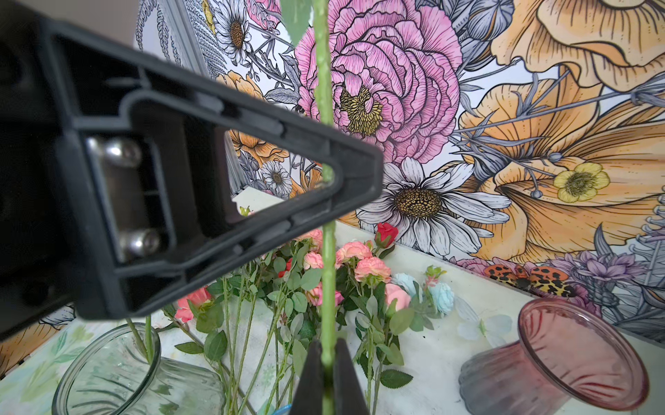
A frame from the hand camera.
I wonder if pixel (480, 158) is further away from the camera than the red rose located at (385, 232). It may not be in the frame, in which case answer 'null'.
no
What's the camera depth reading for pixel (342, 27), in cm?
approximately 41.2 cm
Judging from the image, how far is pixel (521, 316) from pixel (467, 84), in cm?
approximately 31.8 cm
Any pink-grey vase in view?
yes
